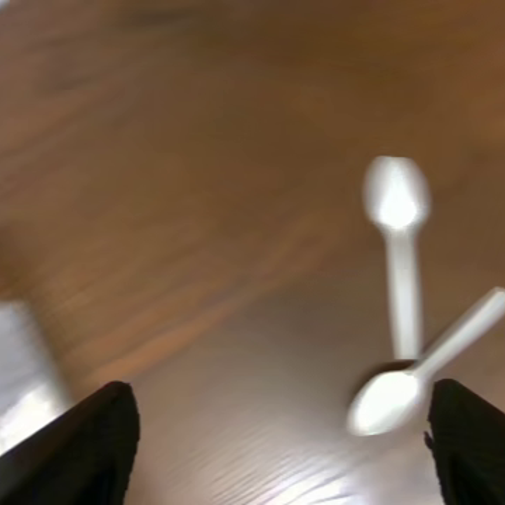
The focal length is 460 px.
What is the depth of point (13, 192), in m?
0.397
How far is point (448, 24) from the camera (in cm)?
38.4
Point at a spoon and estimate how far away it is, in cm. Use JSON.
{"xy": [389, 397], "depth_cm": 37.4}
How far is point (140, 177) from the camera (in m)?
0.392
